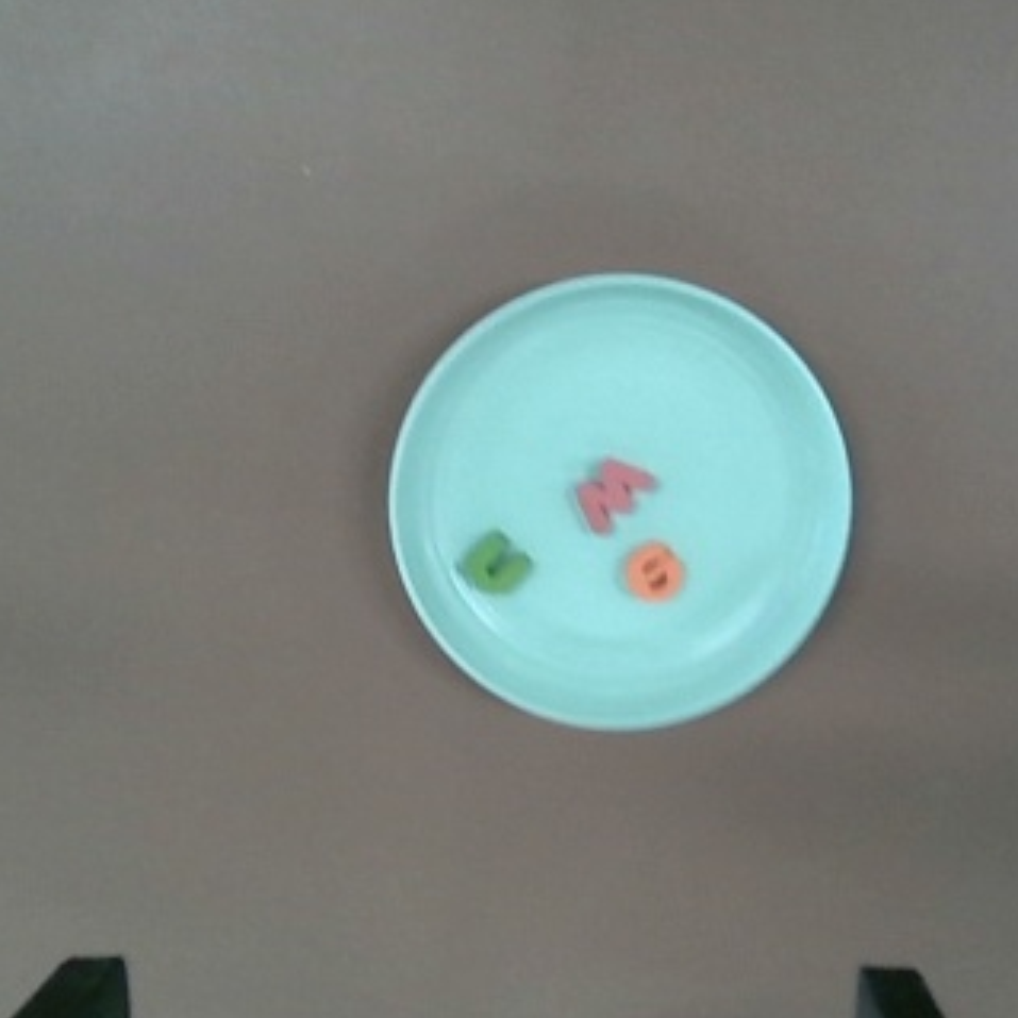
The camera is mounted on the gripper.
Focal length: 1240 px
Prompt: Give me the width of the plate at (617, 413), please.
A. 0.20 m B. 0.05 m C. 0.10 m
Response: A

